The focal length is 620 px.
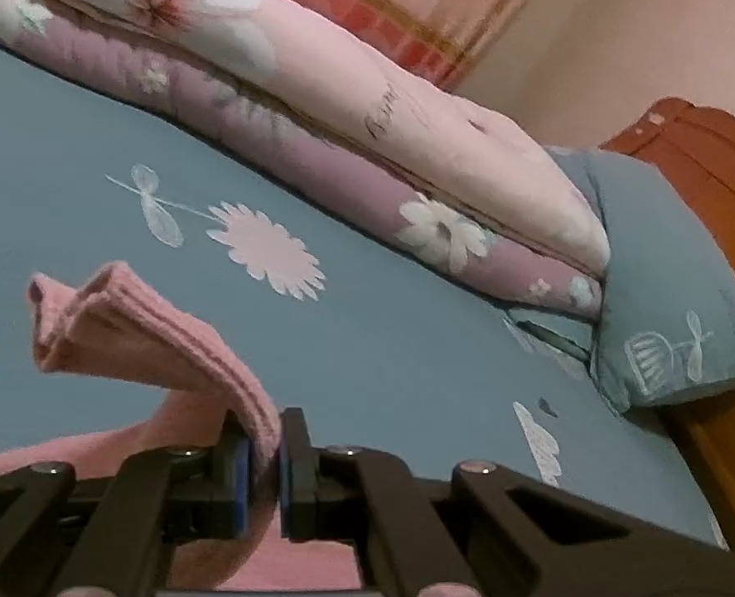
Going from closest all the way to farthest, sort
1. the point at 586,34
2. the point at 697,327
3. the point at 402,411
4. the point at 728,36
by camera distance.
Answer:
the point at 402,411 → the point at 697,327 → the point at 728,36 → the point at 586,34

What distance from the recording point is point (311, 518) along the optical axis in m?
0.098

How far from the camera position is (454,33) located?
2176mm

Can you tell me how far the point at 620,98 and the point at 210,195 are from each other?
65.91 inches

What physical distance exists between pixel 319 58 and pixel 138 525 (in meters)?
0.771

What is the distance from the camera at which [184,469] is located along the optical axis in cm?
9.8

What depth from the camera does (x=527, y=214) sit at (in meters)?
0.967

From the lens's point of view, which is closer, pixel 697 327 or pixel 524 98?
pixel 697 327

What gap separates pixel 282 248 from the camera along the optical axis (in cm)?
68.8

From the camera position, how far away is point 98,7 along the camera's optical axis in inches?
25.82

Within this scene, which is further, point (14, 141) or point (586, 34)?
point (586, 34)

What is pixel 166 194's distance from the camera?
2.029ft

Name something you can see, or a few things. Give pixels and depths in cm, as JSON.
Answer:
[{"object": "pink floral folded quilt", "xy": [381, 123], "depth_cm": 82.0}]

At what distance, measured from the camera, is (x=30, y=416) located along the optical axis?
326mm

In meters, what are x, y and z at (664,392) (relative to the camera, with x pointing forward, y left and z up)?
(0.969, -0.515, -0.162)

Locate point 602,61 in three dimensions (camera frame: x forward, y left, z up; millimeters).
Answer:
(2010, -874, 832)

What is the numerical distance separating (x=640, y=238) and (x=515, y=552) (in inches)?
44.51

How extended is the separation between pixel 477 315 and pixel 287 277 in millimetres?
374
